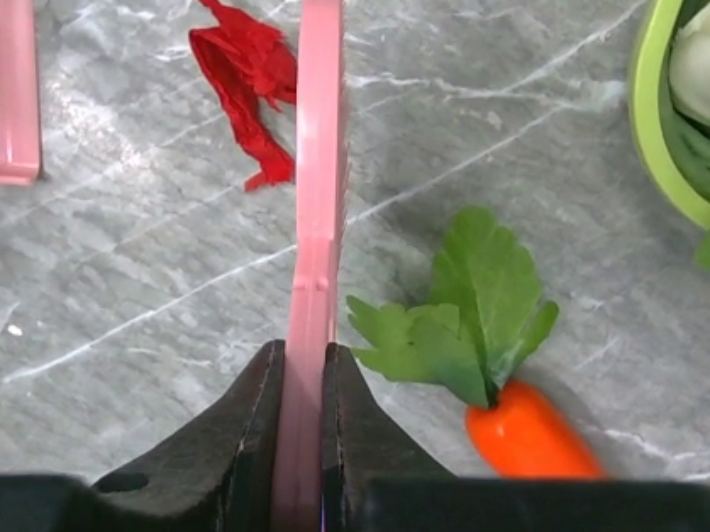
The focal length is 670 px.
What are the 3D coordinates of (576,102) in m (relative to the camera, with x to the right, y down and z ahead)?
(0.105, -0.078, 0.321)

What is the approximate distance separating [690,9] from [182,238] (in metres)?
0.25

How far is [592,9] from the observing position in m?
0.31

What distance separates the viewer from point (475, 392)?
0.32 meters

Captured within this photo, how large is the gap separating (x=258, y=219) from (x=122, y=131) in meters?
0.08

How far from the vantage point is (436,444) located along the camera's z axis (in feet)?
1.21

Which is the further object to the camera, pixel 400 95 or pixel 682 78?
pixel 400 95

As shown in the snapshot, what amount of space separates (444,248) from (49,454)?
0.840ft

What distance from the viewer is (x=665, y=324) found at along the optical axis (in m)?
0.35

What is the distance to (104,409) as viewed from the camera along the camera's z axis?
0.37 metres

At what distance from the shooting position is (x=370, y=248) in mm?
341

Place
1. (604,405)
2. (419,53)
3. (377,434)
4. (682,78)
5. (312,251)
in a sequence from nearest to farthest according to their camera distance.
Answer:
(377,434) < (312,251) < (682,78) < (419,53) < (604,405)

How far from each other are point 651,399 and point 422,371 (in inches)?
5.20

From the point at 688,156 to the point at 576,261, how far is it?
3.08 inches

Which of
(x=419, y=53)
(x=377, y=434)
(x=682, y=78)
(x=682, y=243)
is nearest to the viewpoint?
(x=377, y=434)

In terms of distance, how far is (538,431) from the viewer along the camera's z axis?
32.5 centimetres

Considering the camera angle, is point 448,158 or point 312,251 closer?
point 312,251

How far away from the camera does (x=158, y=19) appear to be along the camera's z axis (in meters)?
0.32

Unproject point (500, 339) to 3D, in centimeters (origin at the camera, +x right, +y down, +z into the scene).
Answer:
(7.0, 3.6, 32.4)

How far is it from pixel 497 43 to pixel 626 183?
0.09 m

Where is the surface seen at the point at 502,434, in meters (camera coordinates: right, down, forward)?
(0.071, 0.082, 0.326)

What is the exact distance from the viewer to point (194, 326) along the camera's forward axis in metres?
0.35

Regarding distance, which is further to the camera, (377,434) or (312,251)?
(312,251)
